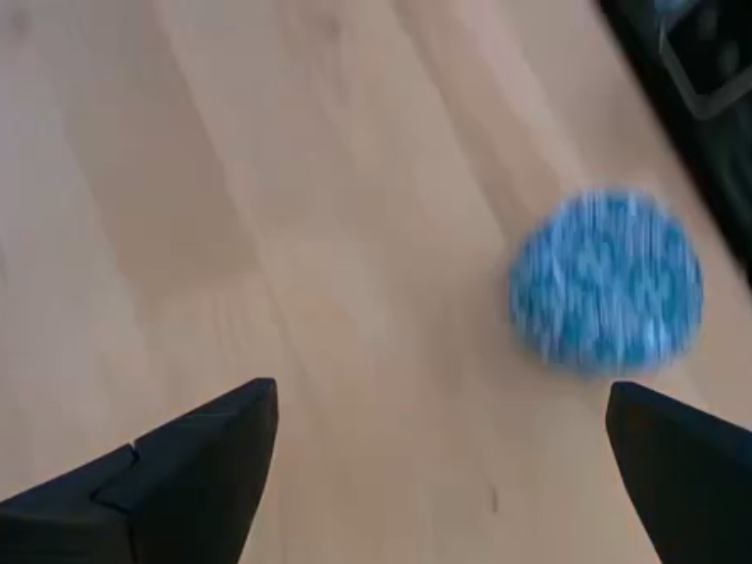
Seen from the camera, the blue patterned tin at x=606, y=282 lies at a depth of 17 centimetres.
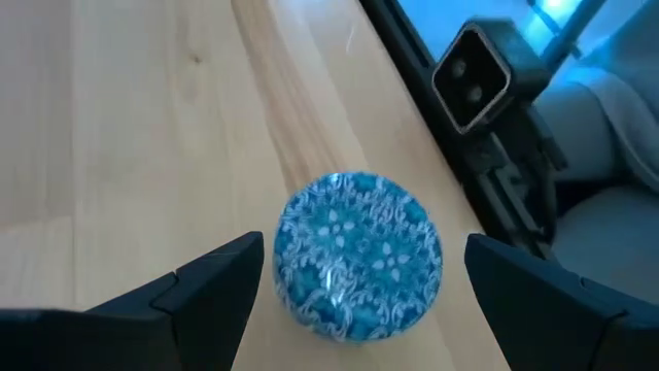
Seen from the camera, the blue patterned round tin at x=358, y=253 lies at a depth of 11 centimetres.
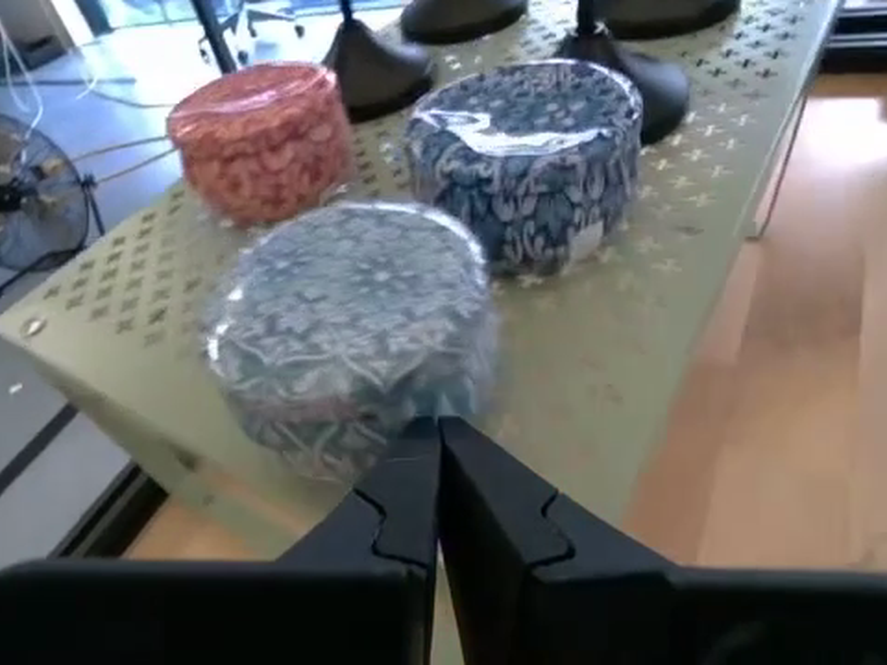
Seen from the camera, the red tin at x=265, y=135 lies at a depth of 19 centimetres.
